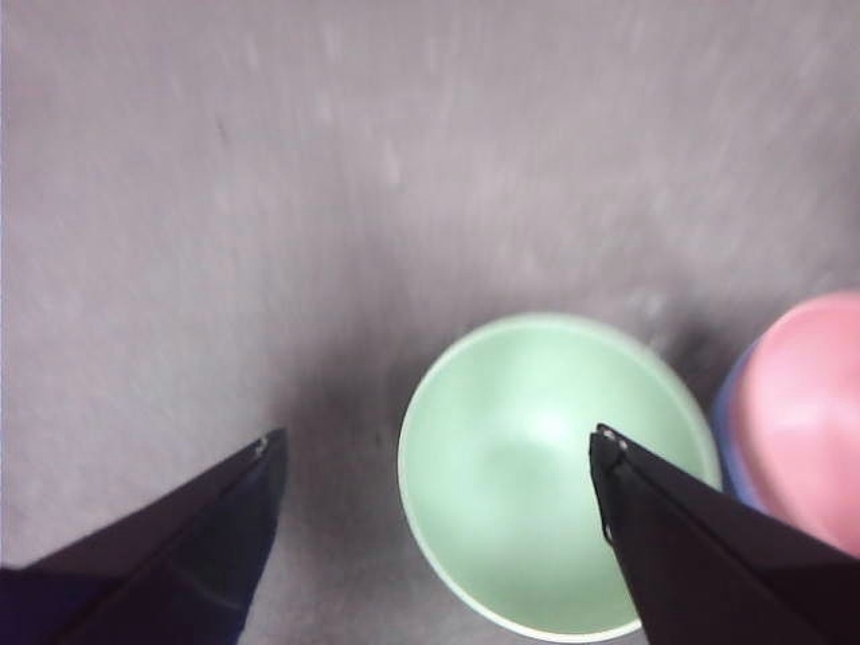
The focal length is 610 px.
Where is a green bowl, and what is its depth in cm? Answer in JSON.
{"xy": [551, 465], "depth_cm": 35.5}
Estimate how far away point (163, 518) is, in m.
0.091
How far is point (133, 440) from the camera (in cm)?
35.5
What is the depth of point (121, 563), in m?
0.079
